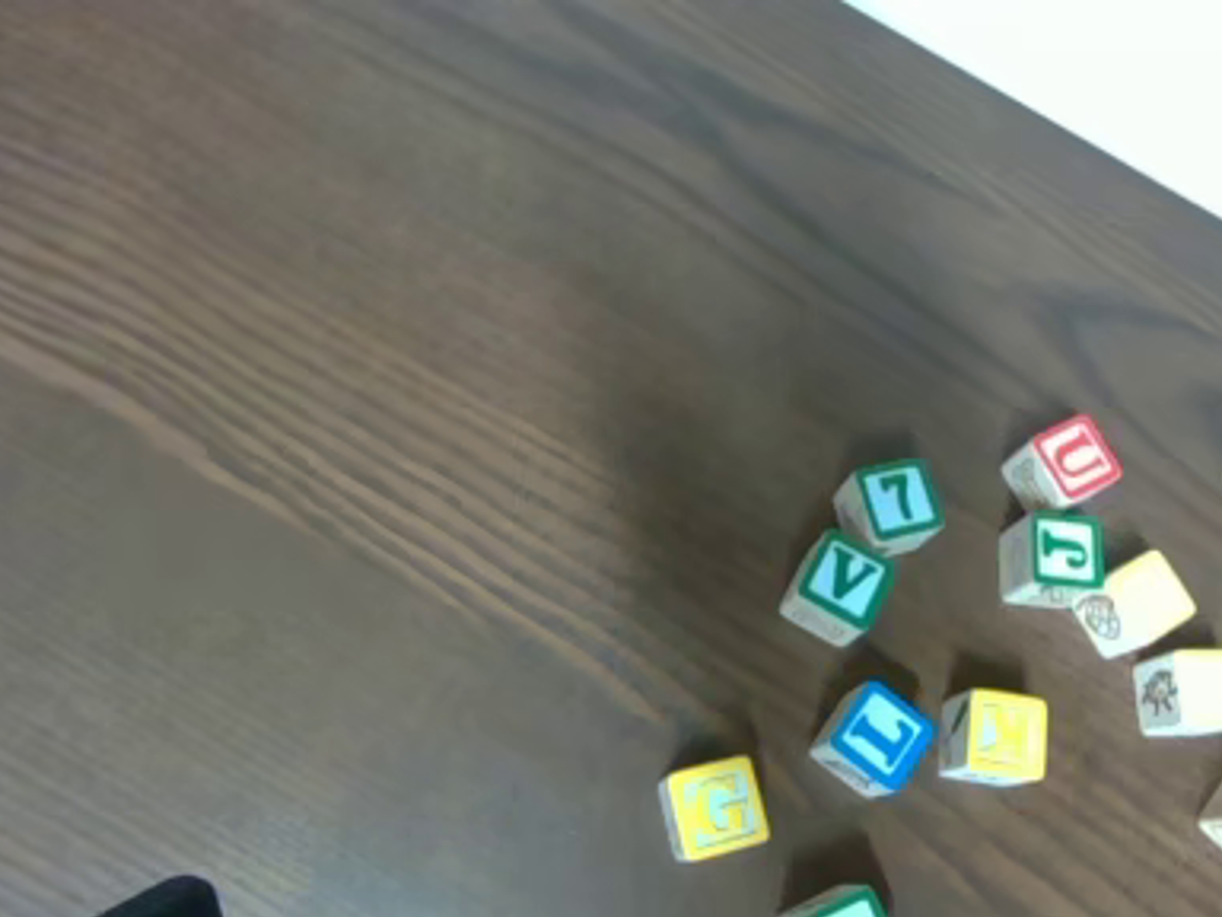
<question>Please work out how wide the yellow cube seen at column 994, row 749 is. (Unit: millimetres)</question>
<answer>36 mm</answer>
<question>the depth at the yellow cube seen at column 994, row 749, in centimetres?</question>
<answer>37.7 cm</answer>
